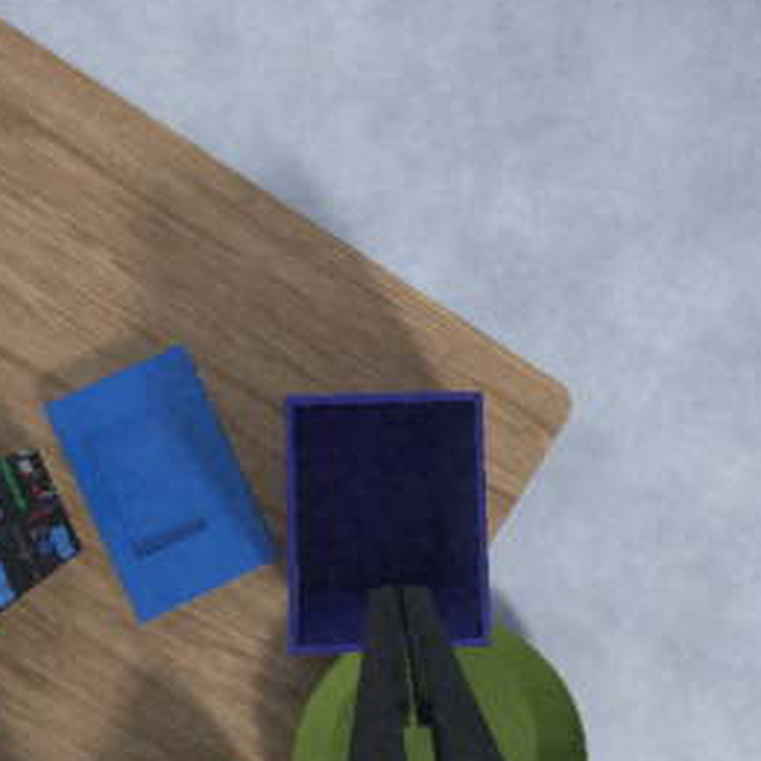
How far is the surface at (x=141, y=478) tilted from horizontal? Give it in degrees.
About 0°
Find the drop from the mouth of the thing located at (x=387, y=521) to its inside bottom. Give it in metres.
About 0.070 metres
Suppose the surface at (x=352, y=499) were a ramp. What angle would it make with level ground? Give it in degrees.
About 0°
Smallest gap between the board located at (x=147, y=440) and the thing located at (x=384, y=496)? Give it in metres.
About 0.006 metres
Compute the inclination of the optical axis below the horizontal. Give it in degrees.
About 83°
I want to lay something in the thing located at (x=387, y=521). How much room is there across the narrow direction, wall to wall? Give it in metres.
About 0.083 metres
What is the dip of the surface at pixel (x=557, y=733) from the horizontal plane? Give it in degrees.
About 36°
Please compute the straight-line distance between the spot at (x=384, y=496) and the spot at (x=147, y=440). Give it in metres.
About 0.137 metres
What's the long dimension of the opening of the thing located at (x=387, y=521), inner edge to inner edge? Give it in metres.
About 0.107 metres
